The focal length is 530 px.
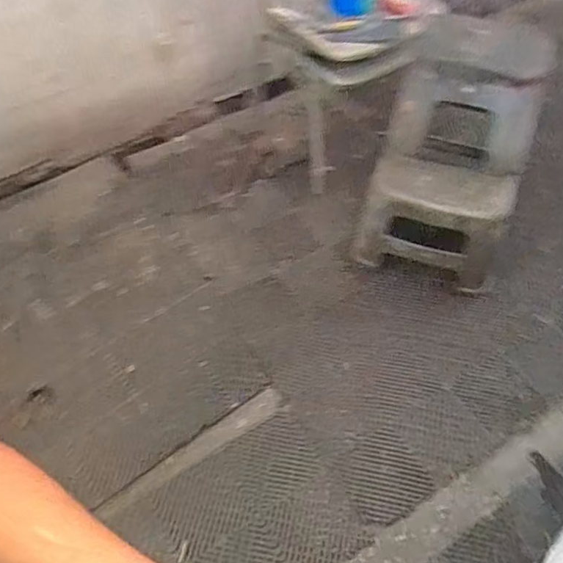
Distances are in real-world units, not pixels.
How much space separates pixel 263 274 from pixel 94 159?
0.769 m

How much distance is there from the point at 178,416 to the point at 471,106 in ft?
3.693

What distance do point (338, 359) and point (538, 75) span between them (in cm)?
87.2

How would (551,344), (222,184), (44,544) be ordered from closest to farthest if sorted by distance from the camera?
1. (44,544)
2. (551,344)
3. (222,184)

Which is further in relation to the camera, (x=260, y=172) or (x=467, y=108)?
(x=260, y=172)

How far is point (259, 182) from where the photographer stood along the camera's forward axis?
1.858 meters

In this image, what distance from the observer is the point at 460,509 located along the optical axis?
4.041 ft

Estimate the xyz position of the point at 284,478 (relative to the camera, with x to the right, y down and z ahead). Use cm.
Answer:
(0.7, 49.0, 129.7)

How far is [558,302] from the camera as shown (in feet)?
5.172

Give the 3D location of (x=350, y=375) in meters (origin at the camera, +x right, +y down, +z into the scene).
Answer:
(0.193, 0.262, 1.462)

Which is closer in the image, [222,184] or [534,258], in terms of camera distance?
[534,258]

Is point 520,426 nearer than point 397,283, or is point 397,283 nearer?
point 520,426

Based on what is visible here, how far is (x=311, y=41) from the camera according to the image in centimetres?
153.0

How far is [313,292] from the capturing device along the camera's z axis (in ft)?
5.337

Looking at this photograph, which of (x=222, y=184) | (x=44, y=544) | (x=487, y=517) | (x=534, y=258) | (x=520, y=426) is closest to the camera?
(x=44, y=544)

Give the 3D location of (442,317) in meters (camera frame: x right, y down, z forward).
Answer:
(0.478, 0.107, 1.551)

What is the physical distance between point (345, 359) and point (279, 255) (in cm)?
42.4

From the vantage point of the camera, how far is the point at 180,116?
6.634ft

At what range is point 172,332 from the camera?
5.064ft

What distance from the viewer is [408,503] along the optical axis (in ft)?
4.107

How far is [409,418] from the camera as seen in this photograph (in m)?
1.381

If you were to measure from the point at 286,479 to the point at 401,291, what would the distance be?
2.109 ft

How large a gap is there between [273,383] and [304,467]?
0.241m
